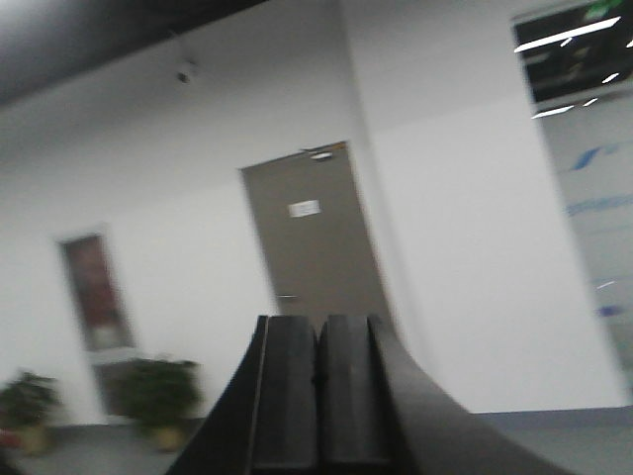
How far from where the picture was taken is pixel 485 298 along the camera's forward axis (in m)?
3.16

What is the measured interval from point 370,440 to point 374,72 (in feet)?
11.49

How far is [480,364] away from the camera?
3.18 meters

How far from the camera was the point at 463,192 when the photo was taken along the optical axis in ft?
10.46

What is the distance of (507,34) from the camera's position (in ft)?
9.96

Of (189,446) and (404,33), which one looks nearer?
(189,446)

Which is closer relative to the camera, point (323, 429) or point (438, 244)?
point (323, 429)

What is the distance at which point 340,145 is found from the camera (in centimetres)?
364.4

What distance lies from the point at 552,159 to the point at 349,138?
4.440ft

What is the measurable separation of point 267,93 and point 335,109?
23.34 inches

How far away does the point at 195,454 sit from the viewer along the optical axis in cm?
7.2

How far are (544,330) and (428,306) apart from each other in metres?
0.71

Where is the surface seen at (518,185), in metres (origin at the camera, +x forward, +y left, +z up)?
(3.058, -1.273, 0.216)

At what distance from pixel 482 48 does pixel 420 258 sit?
4.635 ft

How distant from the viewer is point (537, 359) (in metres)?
3.04

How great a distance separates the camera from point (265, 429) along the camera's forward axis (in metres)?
0.08

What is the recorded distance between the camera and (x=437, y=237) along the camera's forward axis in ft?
10.74

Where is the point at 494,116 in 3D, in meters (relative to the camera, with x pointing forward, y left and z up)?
(3.095, -1.131, 0.659)

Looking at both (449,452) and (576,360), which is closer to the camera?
(449,452)

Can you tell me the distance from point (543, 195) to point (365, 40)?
158.1 centimetres

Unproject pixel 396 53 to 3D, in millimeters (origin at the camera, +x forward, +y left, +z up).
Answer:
(3325, -548, 1135)
